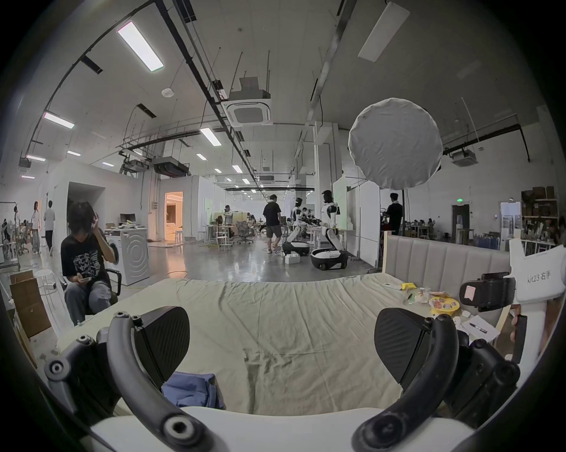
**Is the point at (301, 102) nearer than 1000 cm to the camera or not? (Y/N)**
Y

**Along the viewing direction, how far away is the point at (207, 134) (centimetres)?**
394.9 cm.

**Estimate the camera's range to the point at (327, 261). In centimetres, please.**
About 304.5 cm from the camera.

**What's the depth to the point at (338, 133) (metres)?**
Roughly 6.153 m.

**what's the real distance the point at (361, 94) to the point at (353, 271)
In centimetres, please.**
They're about 542.1 cm apart.

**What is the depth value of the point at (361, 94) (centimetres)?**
It's 396.0 cm away.

